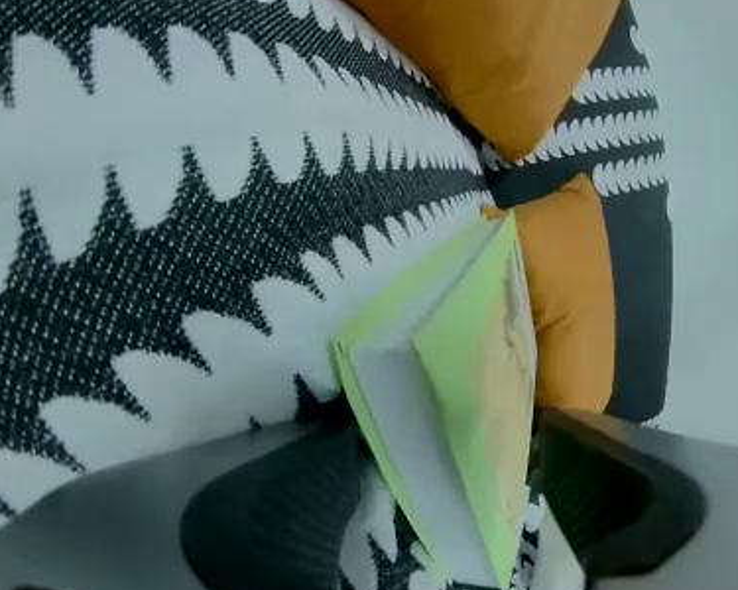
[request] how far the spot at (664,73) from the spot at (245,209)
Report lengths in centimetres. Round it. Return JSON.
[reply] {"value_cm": 61}
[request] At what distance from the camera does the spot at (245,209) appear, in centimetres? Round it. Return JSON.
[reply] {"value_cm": 7}
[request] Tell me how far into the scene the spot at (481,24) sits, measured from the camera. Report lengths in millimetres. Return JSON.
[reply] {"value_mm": 129}
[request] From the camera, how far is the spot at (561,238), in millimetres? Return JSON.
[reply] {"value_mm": 272}
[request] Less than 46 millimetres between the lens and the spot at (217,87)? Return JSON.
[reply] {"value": false}
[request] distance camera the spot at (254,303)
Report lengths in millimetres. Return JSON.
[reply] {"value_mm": 71}
